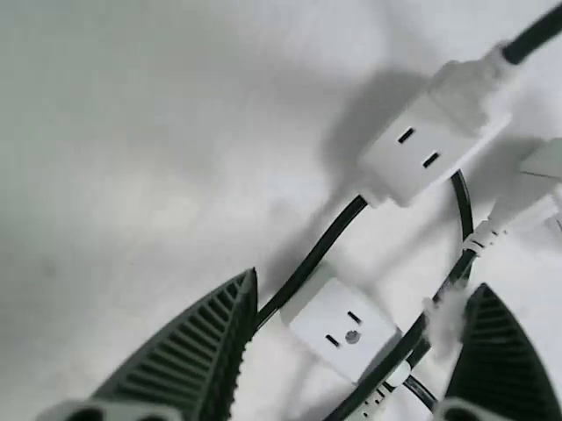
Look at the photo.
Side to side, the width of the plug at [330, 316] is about 3 centimetres.
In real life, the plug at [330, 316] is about 4 centimetres long.
